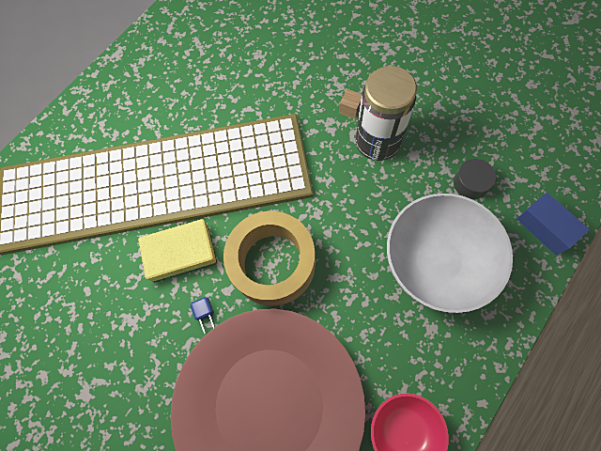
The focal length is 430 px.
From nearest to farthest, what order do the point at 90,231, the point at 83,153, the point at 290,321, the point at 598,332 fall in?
the point at 290,321 < the point at 90,231 < the point at 83,153 < the point at 598,332

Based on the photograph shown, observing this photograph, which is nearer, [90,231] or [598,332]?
[90,231]

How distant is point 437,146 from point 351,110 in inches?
5.18

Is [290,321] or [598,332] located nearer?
[290,321]

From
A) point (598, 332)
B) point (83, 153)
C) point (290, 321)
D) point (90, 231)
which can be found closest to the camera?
point (290, 321)

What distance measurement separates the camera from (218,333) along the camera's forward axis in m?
0.520

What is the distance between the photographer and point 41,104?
5.857 feet

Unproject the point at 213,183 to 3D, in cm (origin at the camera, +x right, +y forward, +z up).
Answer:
(-11.9, 58.9, 5.7)

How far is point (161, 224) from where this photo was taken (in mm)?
584

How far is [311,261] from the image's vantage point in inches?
20.29

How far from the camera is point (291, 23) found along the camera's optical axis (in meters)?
0.694

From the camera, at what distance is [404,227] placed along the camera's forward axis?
1.807 feet

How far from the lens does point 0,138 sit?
1.741 metres

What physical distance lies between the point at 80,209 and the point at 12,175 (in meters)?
0.119

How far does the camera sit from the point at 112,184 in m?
0.596

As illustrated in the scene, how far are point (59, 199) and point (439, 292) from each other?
52.3 cm

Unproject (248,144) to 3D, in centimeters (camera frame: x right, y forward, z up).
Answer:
(-7.4, 60.6, 11.5)

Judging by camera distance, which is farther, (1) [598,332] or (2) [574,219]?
(1) [598,332]

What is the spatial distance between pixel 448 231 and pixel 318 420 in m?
0.286

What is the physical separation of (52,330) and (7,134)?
1.563 m

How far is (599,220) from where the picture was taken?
564 millimetres

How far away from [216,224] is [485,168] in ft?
1.202

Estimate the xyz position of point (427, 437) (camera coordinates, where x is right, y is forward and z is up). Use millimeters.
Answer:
(144, 486, -240)
